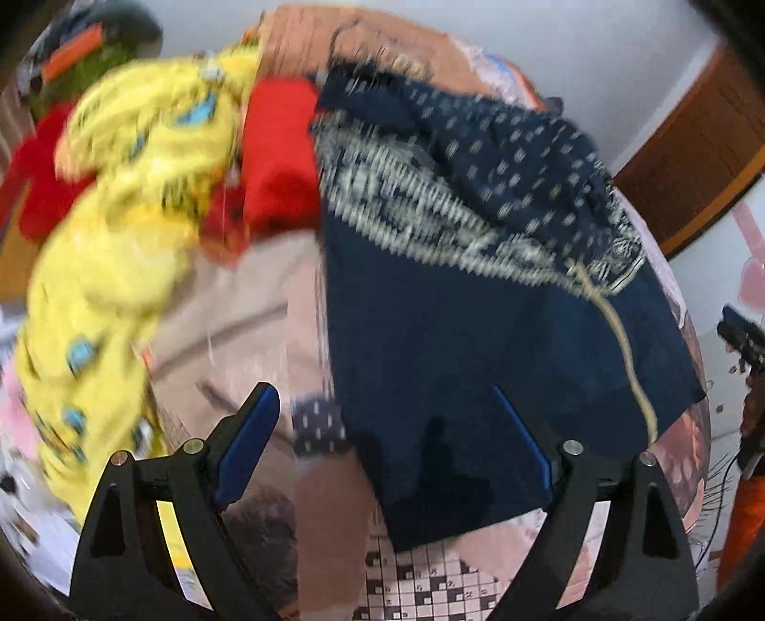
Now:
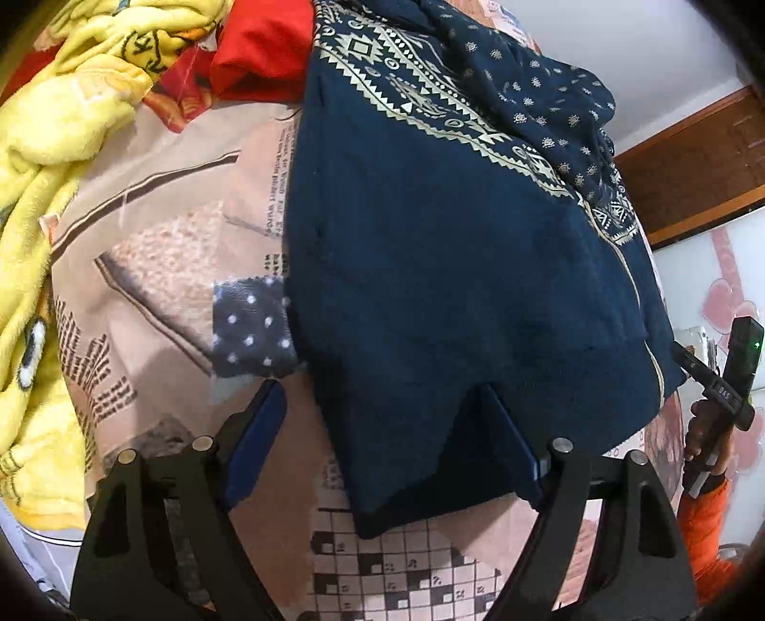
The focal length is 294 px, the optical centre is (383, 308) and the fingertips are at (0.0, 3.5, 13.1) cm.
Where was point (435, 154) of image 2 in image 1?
[431, 280]
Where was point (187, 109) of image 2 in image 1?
[232, 242]
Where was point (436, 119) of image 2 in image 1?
[430, 241]
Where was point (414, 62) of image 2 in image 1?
[408, 177]
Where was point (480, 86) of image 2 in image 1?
[466, 188]
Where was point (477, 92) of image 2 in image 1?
[466, 190]
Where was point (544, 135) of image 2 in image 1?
[528, 219]
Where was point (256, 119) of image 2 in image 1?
[293, 253]
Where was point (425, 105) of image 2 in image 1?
[421, 227]
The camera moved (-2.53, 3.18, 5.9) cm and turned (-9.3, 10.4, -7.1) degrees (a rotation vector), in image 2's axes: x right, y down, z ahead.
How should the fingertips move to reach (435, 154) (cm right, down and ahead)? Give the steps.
In image 1: (431, 280)
Lens distortion: too large to triangulate
Estimated depth ≈ 14.3 cm
Right of the camera ≈ 2.9 cm
Down from the camera ≈ -8.4 cm
From the fingertips = (right, down, depth) − fingertips = (2.9, -8.4, 14.3) − (0.0, 3.5, 13.1) = (2.9, -11.9, 1.2) cm
Is that point where the fingertips would close? no
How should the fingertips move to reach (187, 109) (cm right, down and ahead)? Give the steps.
In image 1: (232, 242)
Lens distortion: too large to triangulate
Estimated depth ≈ 14.3 cm
Right of the camera ≈ -14.6 cm
Down from the camera ≈ -14.8 cm
From the fingertips = (right, down, depth) − fingertips = (-14.6, -14.8, 14.3) − (0.0, 3.5, 13.1) = (-14.6, -18.3, 1.2) cm
Is that point where the fingertips would close? no
